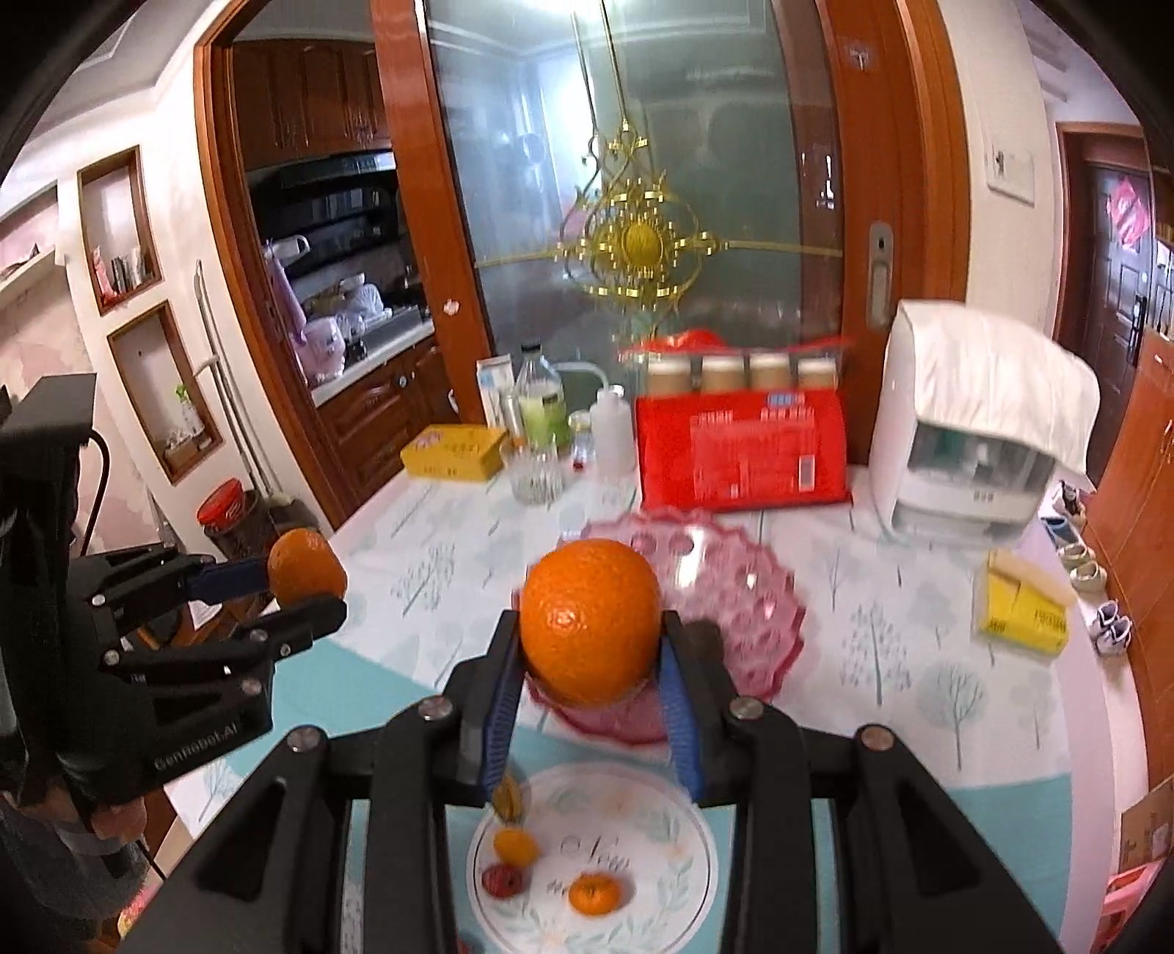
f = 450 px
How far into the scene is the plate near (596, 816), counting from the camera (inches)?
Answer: 12.4 in
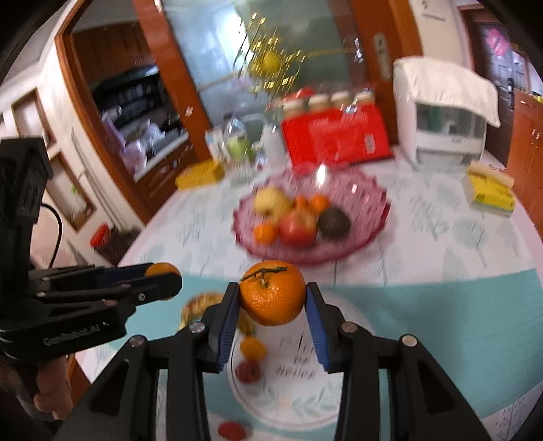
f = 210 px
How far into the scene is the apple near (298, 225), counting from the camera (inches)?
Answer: 13.1 in
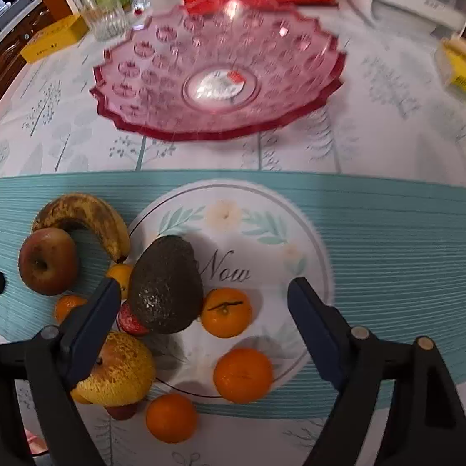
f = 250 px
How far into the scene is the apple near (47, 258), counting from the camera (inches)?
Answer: 7.7 in
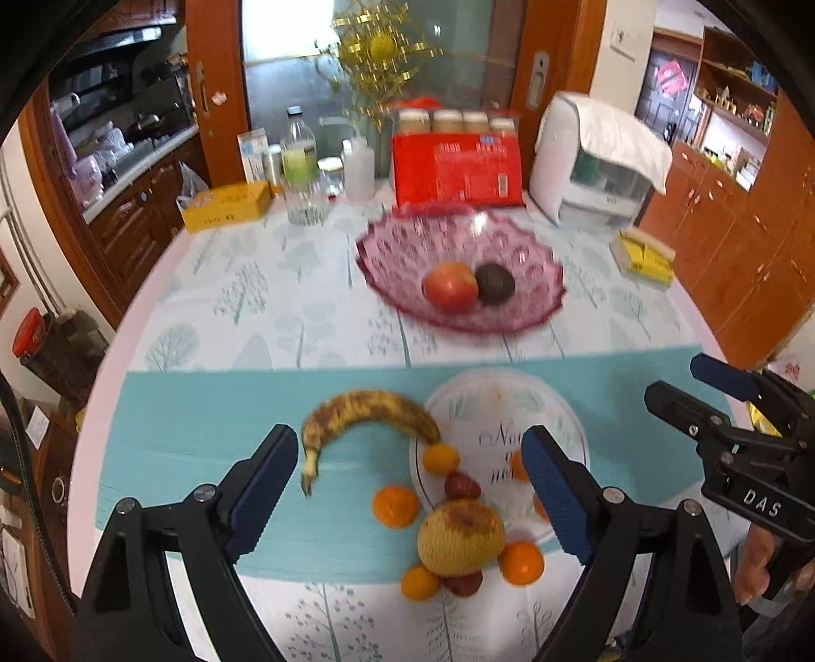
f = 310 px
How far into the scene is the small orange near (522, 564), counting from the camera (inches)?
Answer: 7.9 in
